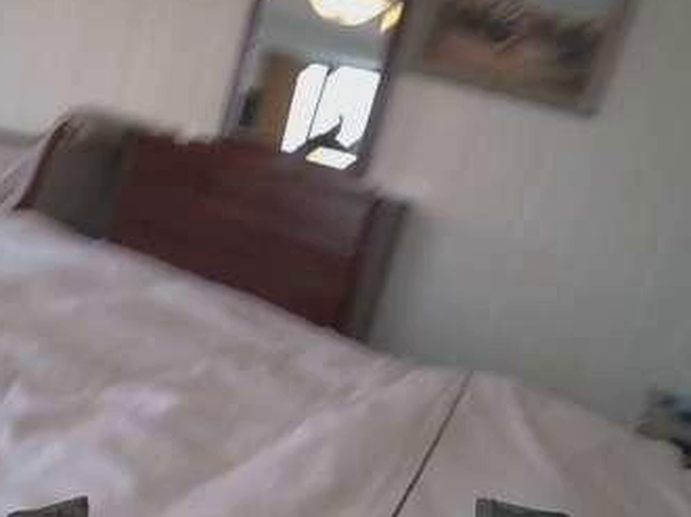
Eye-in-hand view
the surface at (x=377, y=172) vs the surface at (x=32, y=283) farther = The surface at (x=377, y=172)
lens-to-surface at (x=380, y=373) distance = 1.53 metres
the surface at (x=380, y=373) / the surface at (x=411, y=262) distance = 2.15 metres
